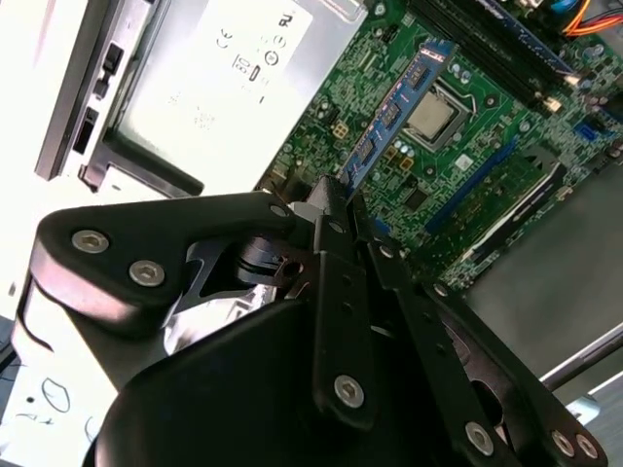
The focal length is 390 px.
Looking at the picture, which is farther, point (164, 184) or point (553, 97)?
point (553, 97)

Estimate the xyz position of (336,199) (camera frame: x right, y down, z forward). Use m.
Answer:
(0.010, -0.012, 0.149)

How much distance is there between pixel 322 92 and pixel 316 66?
0.482 feet

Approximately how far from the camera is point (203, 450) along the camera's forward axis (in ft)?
0.176

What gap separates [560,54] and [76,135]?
335mm

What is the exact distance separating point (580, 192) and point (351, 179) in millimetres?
296

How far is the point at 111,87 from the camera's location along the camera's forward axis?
18.1 cm

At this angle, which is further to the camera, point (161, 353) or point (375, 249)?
point (375, 249)

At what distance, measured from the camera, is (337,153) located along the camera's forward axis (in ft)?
1.145

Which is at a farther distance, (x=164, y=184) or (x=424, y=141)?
(x=424, y=141)

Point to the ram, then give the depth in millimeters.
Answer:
(400, 107), 150 millimeters

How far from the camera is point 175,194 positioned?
0.681 feet

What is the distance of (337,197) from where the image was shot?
0.497ft

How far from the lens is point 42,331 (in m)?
0.078

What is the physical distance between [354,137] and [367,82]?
0.155ft

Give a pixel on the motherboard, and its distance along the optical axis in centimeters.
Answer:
[476,135], 33.5 centimeters

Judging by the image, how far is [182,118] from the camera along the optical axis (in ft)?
0.647

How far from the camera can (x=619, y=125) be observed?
1.053 ft

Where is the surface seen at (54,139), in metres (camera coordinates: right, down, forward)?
(-0.128, -0.045, 0.191)
